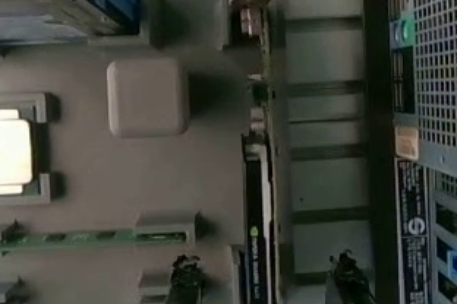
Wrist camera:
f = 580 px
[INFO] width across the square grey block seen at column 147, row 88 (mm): 28
